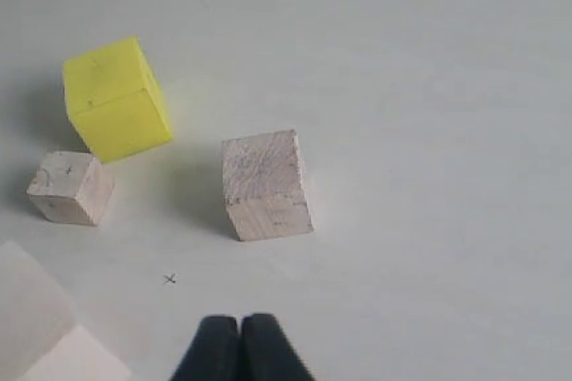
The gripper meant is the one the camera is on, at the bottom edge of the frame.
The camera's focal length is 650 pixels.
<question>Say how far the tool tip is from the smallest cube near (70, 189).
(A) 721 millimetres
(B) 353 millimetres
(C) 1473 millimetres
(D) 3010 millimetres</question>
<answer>B</answer>
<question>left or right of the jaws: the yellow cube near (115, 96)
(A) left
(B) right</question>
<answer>A</answer>
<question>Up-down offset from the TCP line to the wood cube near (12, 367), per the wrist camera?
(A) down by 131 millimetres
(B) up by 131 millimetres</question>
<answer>A</answer>
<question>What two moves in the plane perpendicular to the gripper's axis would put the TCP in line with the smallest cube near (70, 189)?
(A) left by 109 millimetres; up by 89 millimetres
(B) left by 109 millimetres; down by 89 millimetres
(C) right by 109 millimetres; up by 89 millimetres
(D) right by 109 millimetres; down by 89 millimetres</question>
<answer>B</answer>
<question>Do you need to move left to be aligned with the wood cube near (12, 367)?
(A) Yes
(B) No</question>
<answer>A</answer>
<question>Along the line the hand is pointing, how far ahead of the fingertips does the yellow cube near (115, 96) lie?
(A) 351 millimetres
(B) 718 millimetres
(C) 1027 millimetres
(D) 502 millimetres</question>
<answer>A</answer>
